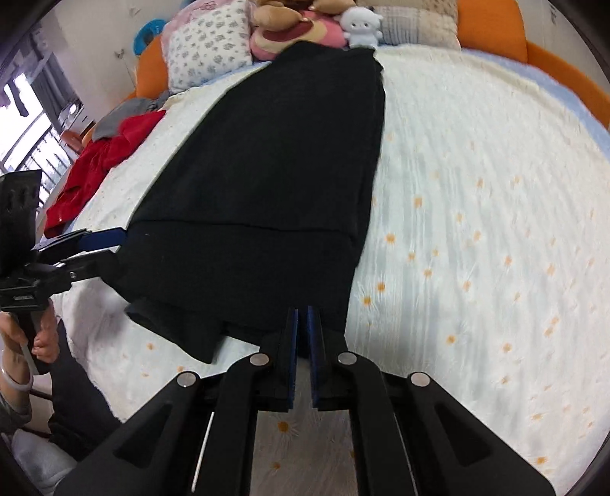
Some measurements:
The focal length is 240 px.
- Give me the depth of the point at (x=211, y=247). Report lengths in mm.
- About 154 millimetres from the camera.
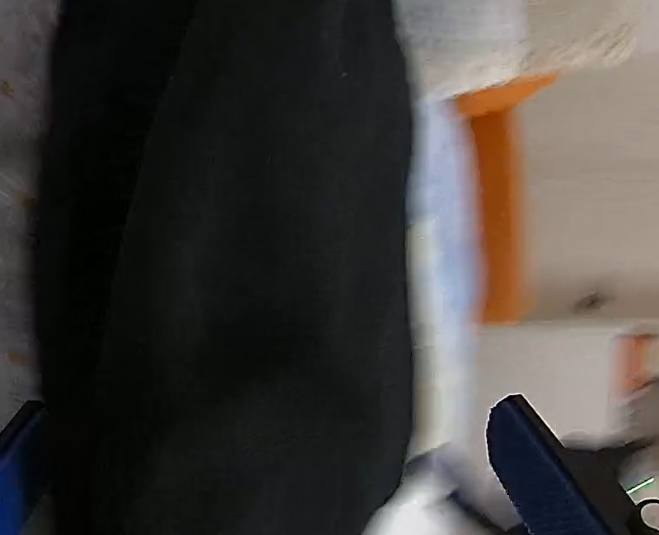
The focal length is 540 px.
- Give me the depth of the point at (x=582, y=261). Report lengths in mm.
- About 2332 millimetres from the camera.
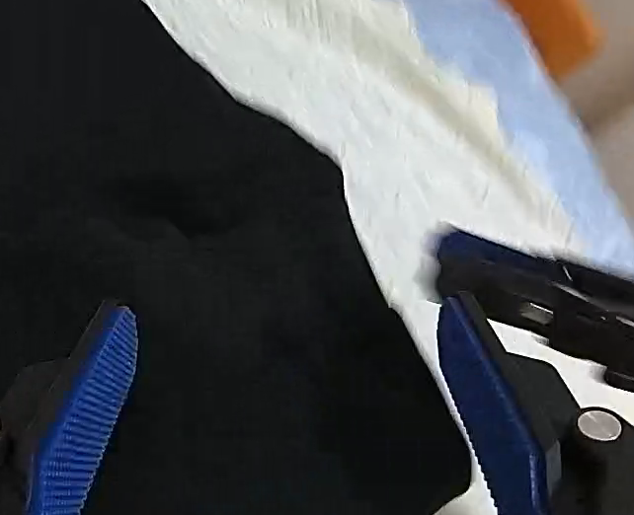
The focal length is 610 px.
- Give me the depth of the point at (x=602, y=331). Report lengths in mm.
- About 180 millimetres from the camera.
